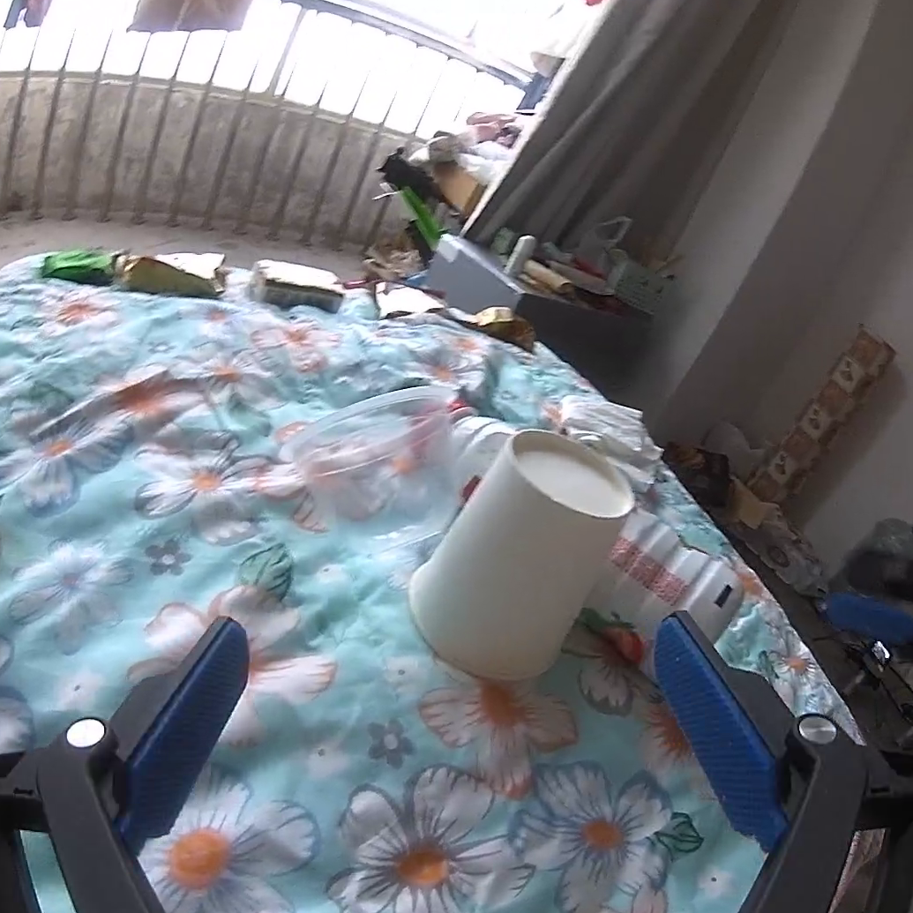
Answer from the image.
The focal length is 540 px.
1. how long is the thing, the paper cup @ 522,568
Write numbers in words.
Ten centimetres.
2. How wide is the paper cup @ 522,568, so I know how far to open the claw? Write numbers in words.
Six centimetres.
3. Compute the depth of the floral quilt @ 11,533 in camera coordinates. Write numbers in words.
Sixteen centimetres.
4. Out of the paper cup @ 522,568 and the barred balcony railing @ 187,153, which is closer in?
The paper cup.
